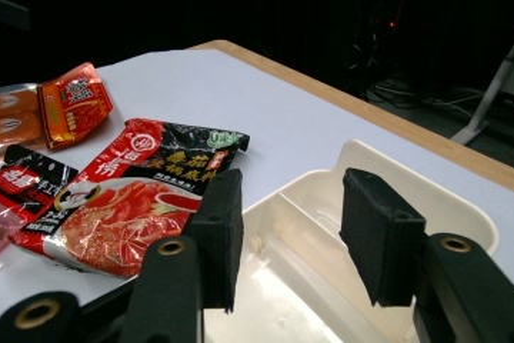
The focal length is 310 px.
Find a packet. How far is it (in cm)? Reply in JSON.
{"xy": [127, 203], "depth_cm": 26.9}
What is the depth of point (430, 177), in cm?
35.6
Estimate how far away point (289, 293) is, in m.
0.249
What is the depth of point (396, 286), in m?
0.074
